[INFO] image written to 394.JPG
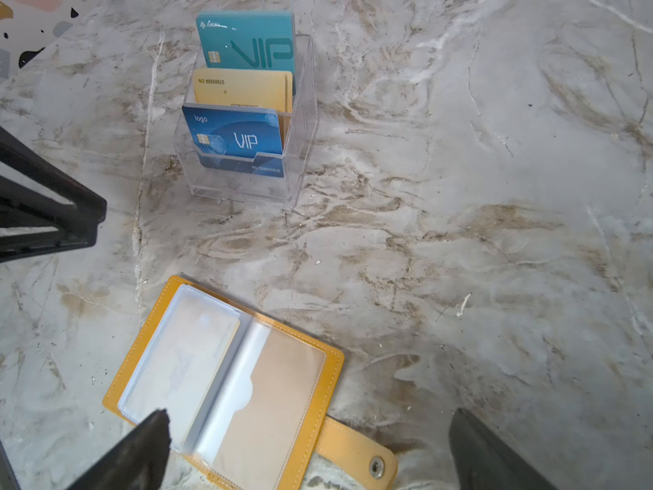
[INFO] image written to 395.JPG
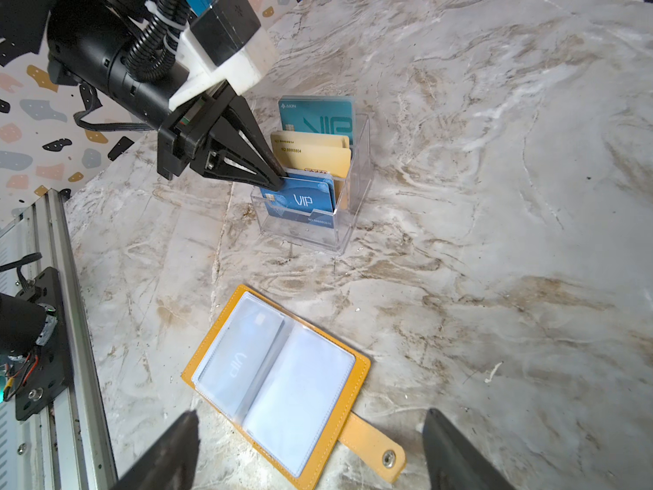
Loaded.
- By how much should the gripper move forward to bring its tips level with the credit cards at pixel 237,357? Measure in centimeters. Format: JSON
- {"result_cm": 14.5}
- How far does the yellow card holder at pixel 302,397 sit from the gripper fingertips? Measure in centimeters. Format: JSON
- {"result_cm": 15.9}
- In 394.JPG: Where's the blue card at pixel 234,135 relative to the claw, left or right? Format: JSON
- {"result": "left"}
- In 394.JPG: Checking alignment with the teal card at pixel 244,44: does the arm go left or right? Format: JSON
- {"result": "left"}
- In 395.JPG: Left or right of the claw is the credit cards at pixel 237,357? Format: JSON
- {"result": "left"}
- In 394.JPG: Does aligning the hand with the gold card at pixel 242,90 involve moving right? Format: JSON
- {"result": false}
